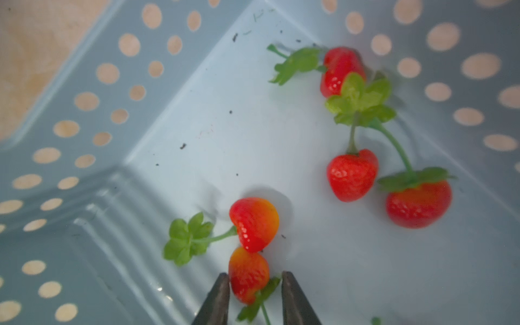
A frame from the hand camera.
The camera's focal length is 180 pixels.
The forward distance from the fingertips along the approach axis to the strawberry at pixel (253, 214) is 0.4 inches.
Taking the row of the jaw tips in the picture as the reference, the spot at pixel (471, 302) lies below it.
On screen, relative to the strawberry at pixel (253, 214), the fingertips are lower.
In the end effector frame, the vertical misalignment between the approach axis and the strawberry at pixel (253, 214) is 1.1 inches up.
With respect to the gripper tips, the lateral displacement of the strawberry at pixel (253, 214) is 0.1 inches left.
